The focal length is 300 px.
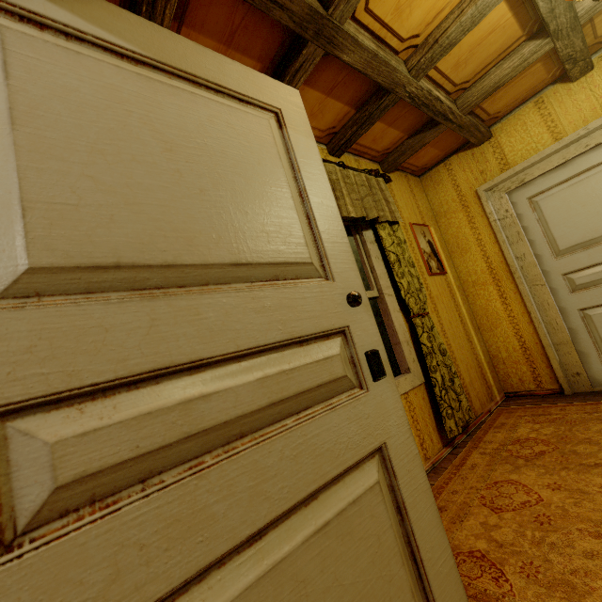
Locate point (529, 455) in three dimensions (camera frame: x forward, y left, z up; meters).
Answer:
(2.07, -1.57, -1.06)

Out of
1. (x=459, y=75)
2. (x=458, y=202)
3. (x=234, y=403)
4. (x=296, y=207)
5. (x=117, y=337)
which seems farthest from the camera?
(x=458, y=202)

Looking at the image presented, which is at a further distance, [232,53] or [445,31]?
[445,31]

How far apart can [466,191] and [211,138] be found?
141 inches

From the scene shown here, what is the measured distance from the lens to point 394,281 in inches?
111

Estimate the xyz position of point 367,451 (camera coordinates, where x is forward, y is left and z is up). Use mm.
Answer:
(855, -188, -429)

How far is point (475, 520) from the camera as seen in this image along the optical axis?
1.59m

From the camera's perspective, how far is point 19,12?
0.67 meters

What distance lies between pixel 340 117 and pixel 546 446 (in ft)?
9.77

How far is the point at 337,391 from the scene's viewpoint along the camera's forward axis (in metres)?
0.88

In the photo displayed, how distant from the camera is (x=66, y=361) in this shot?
518 mm

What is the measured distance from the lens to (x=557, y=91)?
9.46ft

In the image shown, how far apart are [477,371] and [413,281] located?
4.38 ft

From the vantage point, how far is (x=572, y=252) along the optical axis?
9.73ft

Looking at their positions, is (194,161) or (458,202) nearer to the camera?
(194,161)

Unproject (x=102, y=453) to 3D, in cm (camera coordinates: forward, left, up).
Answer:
(51, 34, -26)

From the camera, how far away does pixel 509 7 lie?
6.64 ft

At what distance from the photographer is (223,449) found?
647mm

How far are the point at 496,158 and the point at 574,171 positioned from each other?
0.72 meters

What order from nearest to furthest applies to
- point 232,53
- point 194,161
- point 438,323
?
point 194,161 < point 232,53 < point 438,323

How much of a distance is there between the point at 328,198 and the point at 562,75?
11.2 ft

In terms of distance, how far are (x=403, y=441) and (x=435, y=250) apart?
3.08m

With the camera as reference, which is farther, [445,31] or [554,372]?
[554,372]
